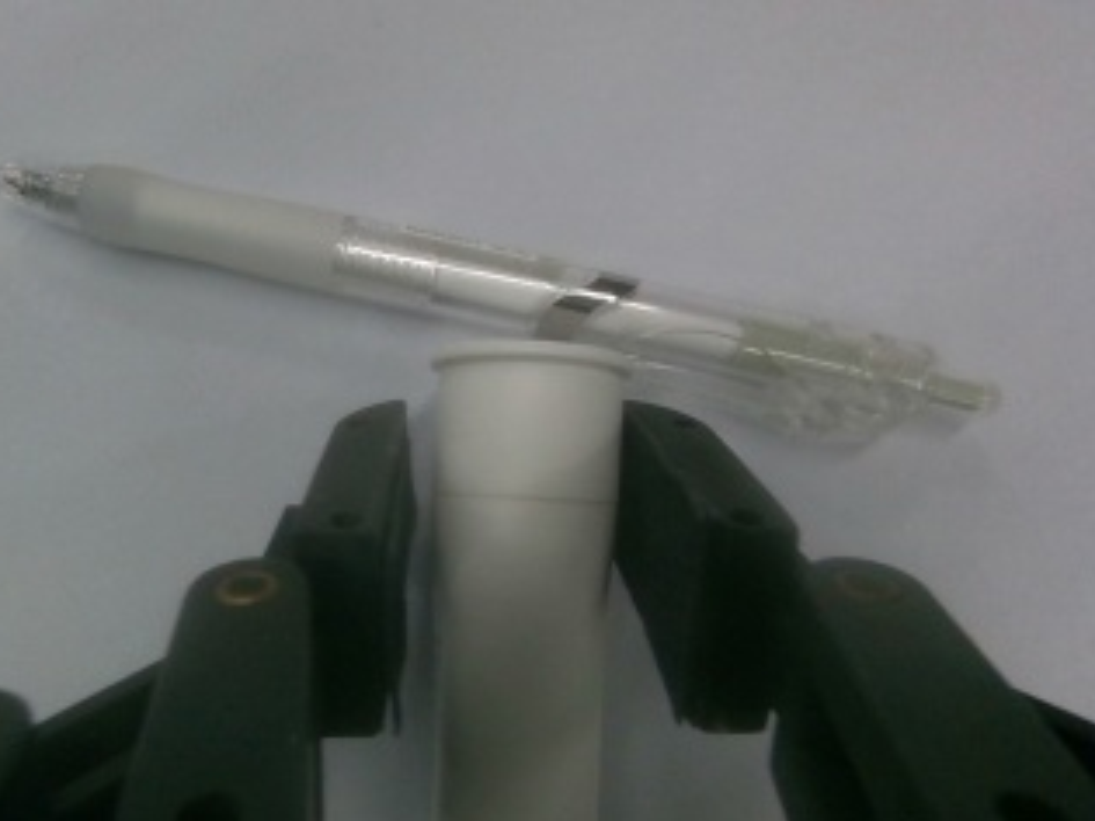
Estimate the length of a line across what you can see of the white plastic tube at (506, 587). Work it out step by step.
Real span ~ 1.9 cm
Endpoints: (436, 587), (606, 587)
Apparent span = 606 - 436 = 170 px
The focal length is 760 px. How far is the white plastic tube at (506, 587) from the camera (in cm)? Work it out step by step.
Depth = focal length * real span / apparent span = 760 * 1.9 / 170 = 8.5 cm
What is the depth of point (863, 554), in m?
0.110
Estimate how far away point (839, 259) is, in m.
0.116
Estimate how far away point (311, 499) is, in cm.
7.5
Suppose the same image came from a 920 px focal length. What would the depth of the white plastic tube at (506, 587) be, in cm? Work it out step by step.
Depth = focal length * real span / apparent span = 920 * 1.9 / 170 = 10.3 cm
